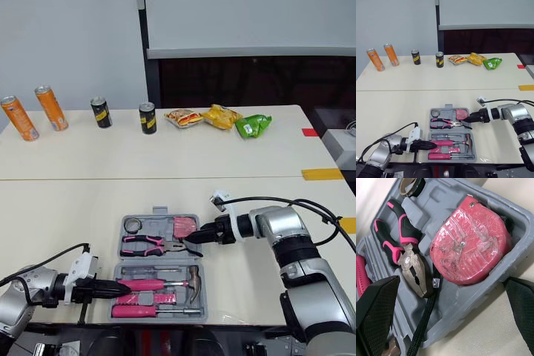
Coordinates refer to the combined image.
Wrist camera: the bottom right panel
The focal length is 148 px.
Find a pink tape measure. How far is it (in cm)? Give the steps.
Pixel: (471, 244)
Opposite edges: (443, 276), (496, 213)
Apparent span = sqrt((496 - 443)**2 + (276 - 213)**2) = 82 px
Physical span ~ 5.3 cm
Depth = focal length * physical span / apparent span = 148 * 5.3 / 82 = 9.6 cm
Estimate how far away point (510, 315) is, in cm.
8.9
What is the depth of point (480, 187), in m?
0.106
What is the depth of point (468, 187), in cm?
11.4
